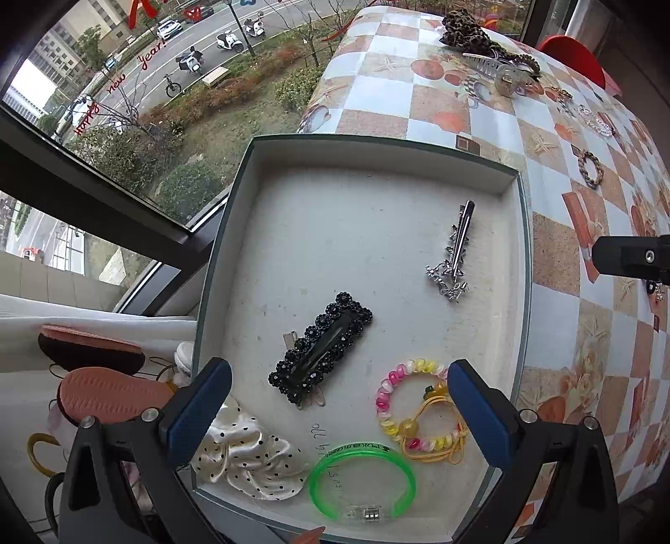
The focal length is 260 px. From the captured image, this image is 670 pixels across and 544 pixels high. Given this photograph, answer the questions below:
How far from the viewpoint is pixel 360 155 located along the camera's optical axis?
18.4 cm

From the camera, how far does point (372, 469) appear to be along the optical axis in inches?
6.12

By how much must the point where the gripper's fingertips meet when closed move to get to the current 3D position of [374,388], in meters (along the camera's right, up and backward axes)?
(0.025, -0.036, -0.036)

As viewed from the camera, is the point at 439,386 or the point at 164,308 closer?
the point at 439,386

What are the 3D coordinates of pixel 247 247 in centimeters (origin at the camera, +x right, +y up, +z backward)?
(-7.3, 3.1, -19.6)

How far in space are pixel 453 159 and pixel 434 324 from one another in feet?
0.404

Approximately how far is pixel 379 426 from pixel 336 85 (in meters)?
0.332

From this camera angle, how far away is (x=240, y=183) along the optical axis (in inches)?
6.86

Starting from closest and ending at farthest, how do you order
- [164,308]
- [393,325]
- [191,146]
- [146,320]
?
[393,325]
[146,320]
[164,308]
[191,146]

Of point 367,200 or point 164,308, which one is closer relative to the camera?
point 367,200

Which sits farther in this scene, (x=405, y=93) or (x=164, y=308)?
(x=164, y=308)

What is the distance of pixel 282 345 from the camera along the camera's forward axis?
17.9 cm

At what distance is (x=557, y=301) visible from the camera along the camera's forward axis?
16.4cm

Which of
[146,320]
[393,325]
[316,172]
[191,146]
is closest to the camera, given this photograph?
[393,325]

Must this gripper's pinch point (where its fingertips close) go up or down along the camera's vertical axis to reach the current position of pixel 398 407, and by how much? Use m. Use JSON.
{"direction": "down", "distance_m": 0.049}

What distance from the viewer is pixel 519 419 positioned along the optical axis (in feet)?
0.197

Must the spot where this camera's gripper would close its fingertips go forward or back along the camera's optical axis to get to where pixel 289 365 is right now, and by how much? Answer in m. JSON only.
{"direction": "forward", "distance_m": 0.034}

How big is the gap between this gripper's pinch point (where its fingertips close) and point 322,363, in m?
0.037

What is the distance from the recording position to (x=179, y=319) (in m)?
0.662

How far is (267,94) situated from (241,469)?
196.4 centimetres

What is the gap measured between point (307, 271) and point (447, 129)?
0.625 feet

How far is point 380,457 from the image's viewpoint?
0.146 meters

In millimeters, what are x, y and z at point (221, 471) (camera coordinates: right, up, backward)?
(-85, -135, -138)

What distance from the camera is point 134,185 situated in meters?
1.533

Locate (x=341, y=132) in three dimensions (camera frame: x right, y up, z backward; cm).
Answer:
(0.3, 14.2, -21.0)

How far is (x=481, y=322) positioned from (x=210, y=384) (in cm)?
17.4
